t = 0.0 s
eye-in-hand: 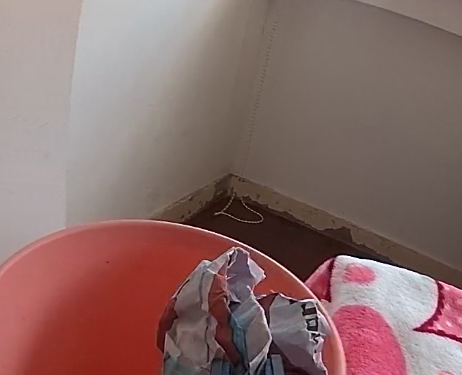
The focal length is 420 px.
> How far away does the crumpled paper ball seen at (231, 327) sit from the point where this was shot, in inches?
Looks like 4.4 in.
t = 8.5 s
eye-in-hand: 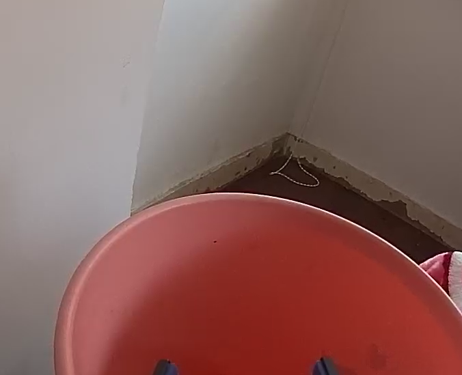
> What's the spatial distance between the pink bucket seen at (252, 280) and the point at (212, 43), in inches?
roughly 28.6 in
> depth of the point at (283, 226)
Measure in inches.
Its depth is about 10.8 in.
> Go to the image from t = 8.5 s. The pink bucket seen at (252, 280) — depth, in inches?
11.3 in from the camera.
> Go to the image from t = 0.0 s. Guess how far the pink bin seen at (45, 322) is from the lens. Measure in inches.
10.9 in or so.
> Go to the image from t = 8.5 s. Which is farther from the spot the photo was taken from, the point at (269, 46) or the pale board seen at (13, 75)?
The point at (269, 46) is deeper.
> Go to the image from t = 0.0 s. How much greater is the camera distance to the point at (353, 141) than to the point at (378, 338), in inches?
Close to 42.6 in.
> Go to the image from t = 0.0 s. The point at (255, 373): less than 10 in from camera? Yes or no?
Yes.
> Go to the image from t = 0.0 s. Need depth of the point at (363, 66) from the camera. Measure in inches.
The depth is 49.7 in.
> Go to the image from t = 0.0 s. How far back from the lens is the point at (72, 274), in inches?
11.6 in from the camera.
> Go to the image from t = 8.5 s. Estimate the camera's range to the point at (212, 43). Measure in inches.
Roughly 35.5 in from the viewpoint.
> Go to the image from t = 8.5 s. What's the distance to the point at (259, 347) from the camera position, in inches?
Depth: 12.4 in.
